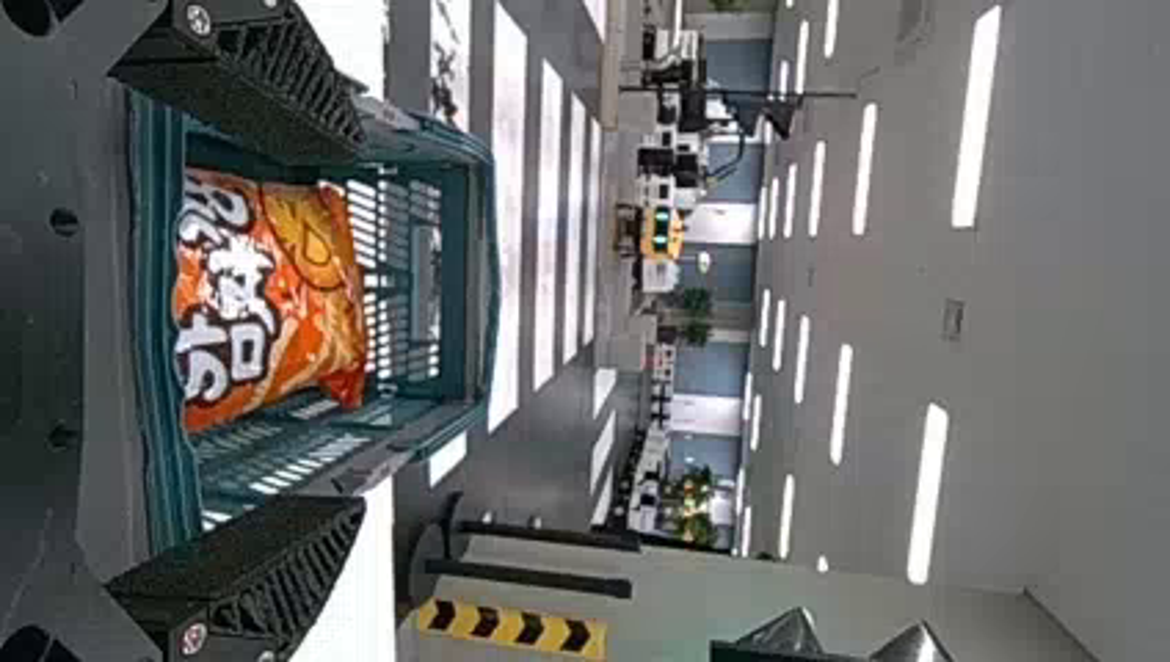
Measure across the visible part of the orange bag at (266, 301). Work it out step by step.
Physical size: about 13.1 cm
Edges: (255, 182), (277, 401)
Size in pixels = sqrt((277 - 255)^2 + (401 - 182)^2) = 220 px
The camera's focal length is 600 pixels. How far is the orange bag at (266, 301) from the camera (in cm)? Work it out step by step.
Distance from the camera = focal length * physical size / size in pixels = 600 * 13.1 / 220 = 35.7 cm
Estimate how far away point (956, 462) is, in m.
3.60
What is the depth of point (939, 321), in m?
3.99
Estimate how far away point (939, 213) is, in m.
4.11
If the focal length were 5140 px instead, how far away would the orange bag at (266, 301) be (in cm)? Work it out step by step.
Distance from the camera = focal length * physical size / size in pixels = 5140 * 13.1 / 220 = 306.1 cm
